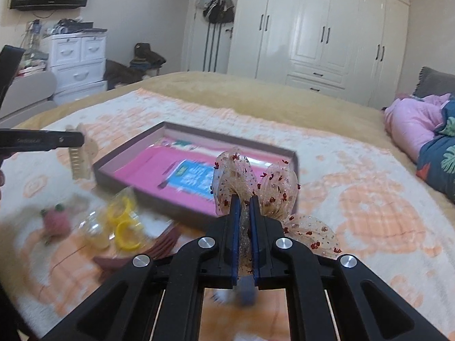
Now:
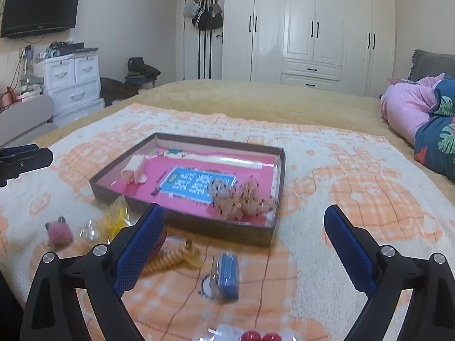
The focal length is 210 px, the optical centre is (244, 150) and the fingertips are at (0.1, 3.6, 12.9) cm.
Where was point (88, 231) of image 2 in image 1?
[89, 222]
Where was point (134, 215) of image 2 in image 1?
[140, 208]
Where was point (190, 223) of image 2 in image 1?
[201, 222]
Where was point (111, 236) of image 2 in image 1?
[116, 231]
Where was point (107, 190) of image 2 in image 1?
[110, 178]
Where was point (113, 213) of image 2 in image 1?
[119, 205]
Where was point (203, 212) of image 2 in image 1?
[214, 211]
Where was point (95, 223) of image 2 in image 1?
[98, 214]
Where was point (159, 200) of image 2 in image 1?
[167, 193]
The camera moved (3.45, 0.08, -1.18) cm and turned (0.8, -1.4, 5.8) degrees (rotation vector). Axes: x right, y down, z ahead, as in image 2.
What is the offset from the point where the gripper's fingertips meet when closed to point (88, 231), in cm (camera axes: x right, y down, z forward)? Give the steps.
Same point in image 1: (89, 222)
Lens distortion: too large to triangulate
Depth ~ 19.0 cm
Right of the camera ~ -19.2 cm
Down from the camera ~ 10.0 cm
From the fingertips = (right, down, depth) - fingertips = (-19.2, 10.0, 19.0) - (0.1, 3.6, 12.9) = (-19.3, 6.4, 6.1) cm
Would closing now pinch that exact spot? no
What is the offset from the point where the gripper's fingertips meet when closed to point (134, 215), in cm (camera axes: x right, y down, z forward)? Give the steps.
Same point in image 1: (140, 208)
Lens distortion: too large to triangulate
Depth ~ 25.9 cm
Right of the camera ~ -15.7 cm
Down from the camera ~ 9.3 cm
From the fingertips = (right, down, depth) - fingertips = (-15.7, 9.3, 25.9) - (0.1, 3.6, 12.9) = (-15.8, 5.7, 13.0) cm
Would closing now pinch that exact spot? no
